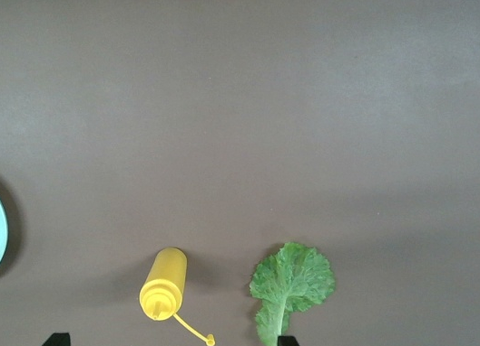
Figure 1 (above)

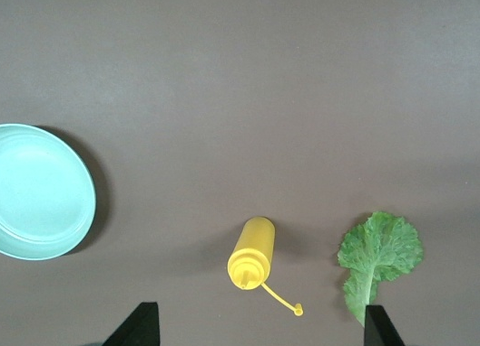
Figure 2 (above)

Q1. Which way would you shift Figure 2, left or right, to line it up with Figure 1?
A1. Left.

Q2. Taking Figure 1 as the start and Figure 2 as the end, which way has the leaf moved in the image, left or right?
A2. Right.

